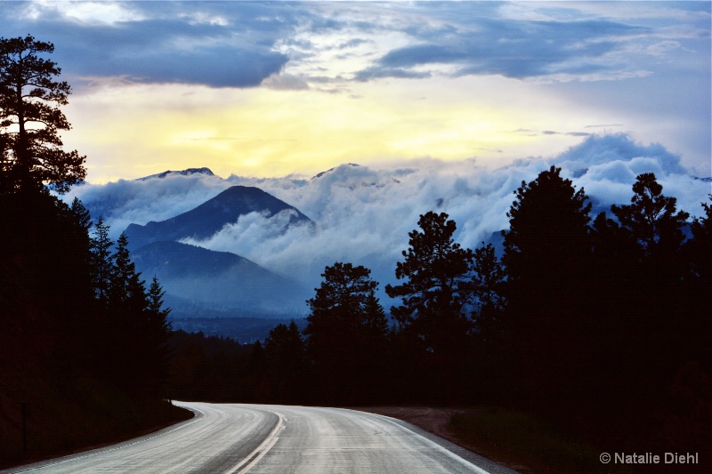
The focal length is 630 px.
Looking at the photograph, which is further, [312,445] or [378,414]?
[378,414]

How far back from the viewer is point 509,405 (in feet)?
153

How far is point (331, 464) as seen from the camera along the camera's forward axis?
14906mm

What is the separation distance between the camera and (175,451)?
18.7m

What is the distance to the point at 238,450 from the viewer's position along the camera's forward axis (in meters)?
18.2

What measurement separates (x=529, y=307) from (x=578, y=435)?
1097 centimetres

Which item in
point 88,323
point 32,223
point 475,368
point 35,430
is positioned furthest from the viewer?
point 475,368

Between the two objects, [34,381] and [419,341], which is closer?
[34,381]

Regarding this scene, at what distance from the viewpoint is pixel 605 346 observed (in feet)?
118

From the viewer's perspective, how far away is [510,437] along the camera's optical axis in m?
20.6

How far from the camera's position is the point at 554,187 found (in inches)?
1874

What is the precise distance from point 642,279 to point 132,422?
3055 centimetres

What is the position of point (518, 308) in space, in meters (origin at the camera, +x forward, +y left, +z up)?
(44.19, -11.39, -4.99)

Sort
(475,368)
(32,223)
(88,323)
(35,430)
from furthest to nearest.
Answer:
(475,368) > (88,323) > (32,223) > (35,430)

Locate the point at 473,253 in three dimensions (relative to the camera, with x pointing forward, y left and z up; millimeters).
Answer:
(63250, -11838, -1608)

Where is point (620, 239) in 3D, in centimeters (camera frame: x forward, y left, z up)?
(4012, -1686, -17)

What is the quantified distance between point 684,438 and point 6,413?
3214 centimetres

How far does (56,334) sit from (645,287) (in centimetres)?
3521

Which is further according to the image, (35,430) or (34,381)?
(34,381)

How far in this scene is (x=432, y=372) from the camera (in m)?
58.7

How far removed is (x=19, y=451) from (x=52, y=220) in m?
21.6

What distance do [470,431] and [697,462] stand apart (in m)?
15.1

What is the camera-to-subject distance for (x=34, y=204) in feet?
112
